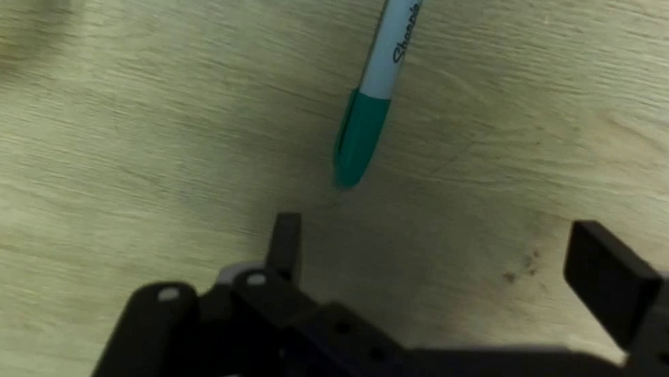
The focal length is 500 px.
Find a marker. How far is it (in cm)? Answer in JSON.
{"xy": [378, 71], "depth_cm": 25.0}
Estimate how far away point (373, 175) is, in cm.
29.7
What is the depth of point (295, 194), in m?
0.301
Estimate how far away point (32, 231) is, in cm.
30.7
